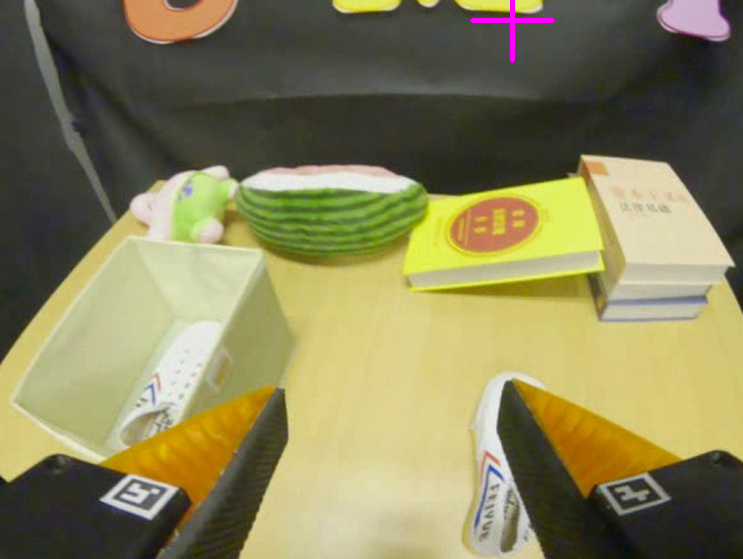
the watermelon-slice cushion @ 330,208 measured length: 28 cm
